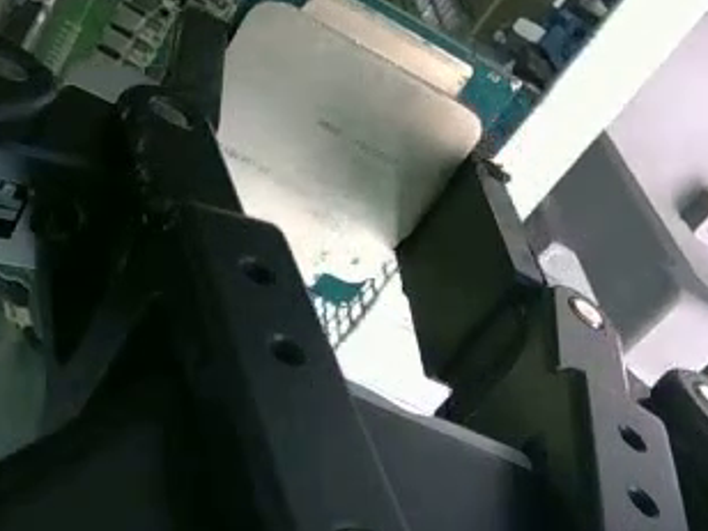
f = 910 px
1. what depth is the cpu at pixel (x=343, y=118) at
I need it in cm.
14.2 cm
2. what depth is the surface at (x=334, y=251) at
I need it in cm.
15.6 cm
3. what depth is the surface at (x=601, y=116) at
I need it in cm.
20.3 cm
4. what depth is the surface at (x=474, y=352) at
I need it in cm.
13.1 cm
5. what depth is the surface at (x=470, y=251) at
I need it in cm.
13.9 cm
